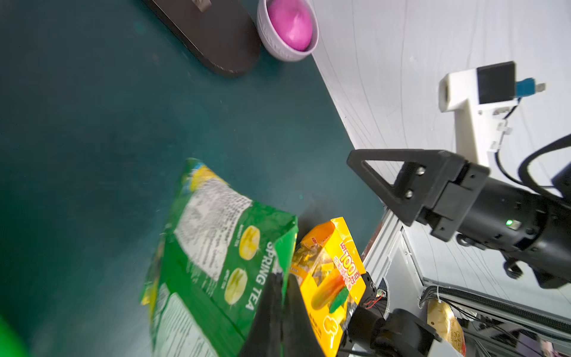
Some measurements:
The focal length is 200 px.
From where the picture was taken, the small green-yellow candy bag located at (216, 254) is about 12.1cm away.
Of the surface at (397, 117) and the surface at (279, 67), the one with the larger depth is the surface at (397, 117).
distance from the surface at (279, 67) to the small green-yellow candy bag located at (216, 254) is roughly 34.5cm
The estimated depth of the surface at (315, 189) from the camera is 40.2cm.
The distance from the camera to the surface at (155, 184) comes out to 24.6cm.
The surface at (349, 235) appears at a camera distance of 36.9cm.
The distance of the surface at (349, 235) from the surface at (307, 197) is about 10.0cm.
